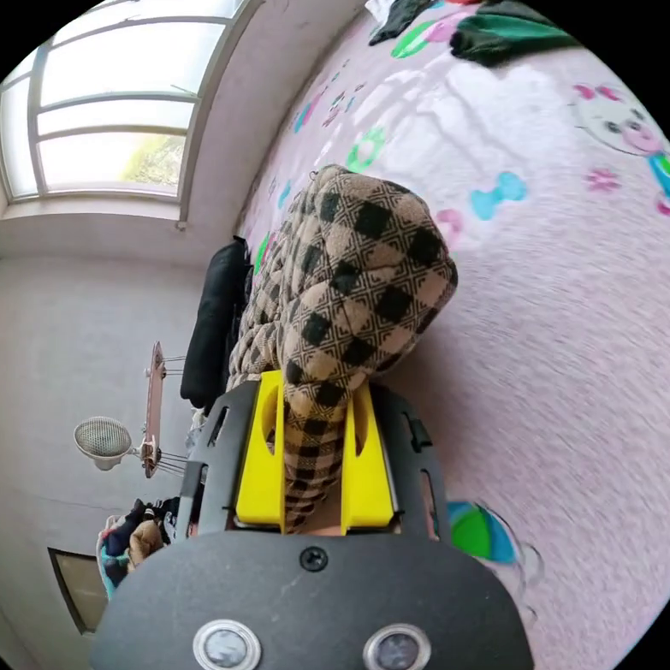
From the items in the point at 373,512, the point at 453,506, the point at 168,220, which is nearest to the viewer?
the point at 373,512

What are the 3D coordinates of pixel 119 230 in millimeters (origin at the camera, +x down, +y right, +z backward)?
(-880, -1583, -1290)

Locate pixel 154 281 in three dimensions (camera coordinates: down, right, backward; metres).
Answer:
(-0.501, -1.480, -1.649)

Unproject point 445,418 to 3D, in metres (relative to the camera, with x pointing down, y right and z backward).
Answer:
(0.046, 0.066, -0.129)

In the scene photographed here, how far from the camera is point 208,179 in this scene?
48.02 inches

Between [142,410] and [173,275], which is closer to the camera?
[142,410]

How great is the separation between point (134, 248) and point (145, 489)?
6.107 ft

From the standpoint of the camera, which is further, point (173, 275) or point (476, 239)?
point (173, 275)

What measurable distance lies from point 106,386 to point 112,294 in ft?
2.48

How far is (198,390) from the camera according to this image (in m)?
0.59

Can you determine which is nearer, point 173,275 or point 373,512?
point 373,512

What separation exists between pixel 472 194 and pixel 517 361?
4.39 inches

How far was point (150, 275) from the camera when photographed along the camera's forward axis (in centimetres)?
164.6

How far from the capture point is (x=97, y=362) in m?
1.18

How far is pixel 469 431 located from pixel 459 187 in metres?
0.16

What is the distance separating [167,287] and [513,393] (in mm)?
2215

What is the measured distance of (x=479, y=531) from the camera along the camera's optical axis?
8.6cm

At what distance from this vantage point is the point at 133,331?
1.42m

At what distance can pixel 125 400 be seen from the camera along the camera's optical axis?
1210mm

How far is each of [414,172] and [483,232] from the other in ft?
0.33

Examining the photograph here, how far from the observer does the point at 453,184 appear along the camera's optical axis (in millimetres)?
151

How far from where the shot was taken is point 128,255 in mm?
1529

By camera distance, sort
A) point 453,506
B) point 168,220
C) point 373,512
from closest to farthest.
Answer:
point 373,512
point 453,506
point 168,220
